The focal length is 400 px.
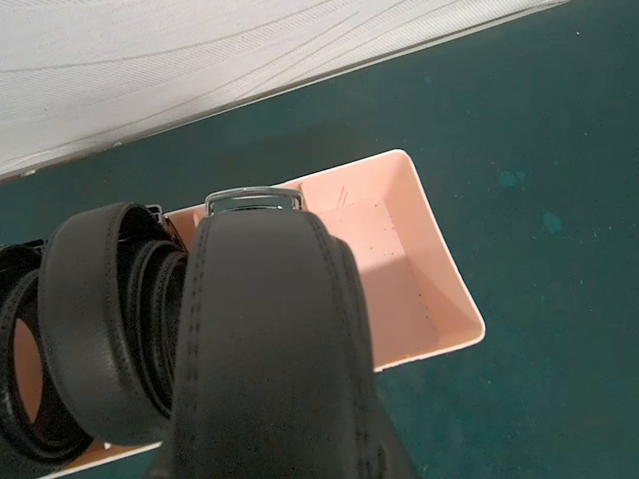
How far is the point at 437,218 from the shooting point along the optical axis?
0.331 m

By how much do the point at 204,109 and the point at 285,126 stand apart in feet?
0.254

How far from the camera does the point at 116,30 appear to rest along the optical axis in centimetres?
26.1

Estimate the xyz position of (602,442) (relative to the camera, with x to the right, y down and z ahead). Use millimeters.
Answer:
(175, 118, 292)

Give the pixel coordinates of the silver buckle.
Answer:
[251,197]

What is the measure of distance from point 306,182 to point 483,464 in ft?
0.664

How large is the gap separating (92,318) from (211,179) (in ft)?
0.637

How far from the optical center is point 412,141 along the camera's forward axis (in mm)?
352

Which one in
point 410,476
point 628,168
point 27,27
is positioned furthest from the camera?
point 628,168

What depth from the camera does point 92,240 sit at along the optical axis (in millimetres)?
166

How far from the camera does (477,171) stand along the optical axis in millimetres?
346

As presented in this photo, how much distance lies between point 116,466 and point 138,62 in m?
0.275

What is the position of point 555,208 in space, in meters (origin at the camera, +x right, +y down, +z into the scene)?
(0.178, -0.024, 0.340)

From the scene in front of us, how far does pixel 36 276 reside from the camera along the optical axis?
189 millimetres

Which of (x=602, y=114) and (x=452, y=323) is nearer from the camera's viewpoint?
(x=452, y=323)

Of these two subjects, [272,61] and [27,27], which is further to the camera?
[272,61]

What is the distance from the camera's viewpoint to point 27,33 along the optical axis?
237 mm

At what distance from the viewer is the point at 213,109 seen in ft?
1.165
